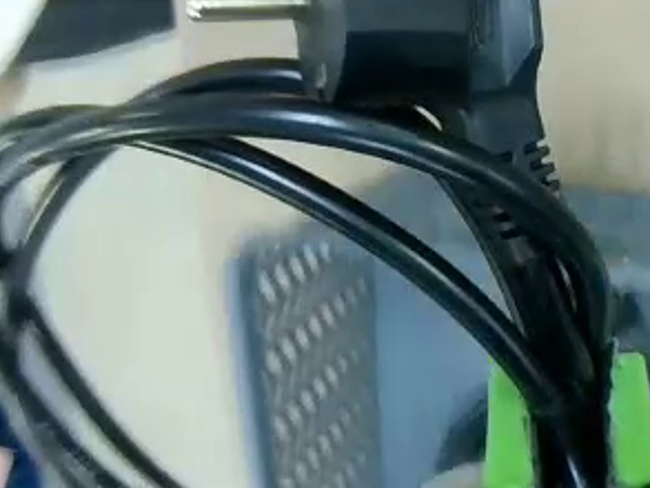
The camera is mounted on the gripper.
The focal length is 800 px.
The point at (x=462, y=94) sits 0.12 meters from the camera.
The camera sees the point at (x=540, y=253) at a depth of 0.13 meters.
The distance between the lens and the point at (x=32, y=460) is 2.33 meters.
